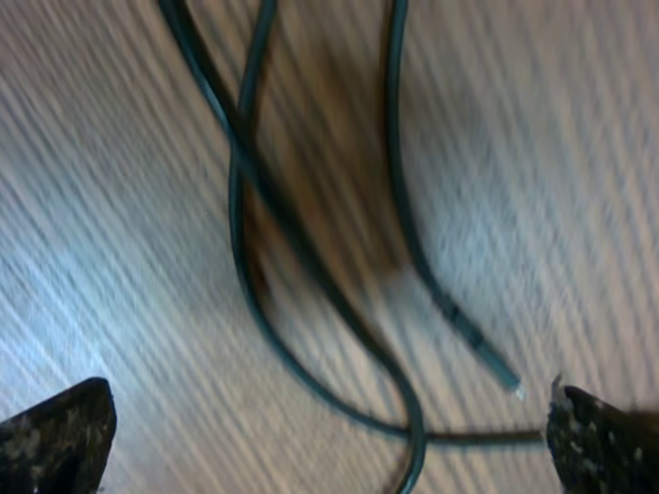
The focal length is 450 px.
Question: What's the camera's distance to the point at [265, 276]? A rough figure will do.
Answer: 14 cm

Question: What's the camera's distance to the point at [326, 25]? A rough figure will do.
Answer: 12 cm

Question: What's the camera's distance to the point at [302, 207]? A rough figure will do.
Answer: 13 cm

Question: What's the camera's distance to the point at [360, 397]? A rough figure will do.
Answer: 16 cm

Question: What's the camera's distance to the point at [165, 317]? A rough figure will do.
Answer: 14 cm

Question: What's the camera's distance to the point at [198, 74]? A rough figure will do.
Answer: 12 cm

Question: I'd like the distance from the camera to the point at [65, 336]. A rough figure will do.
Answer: 14 cm

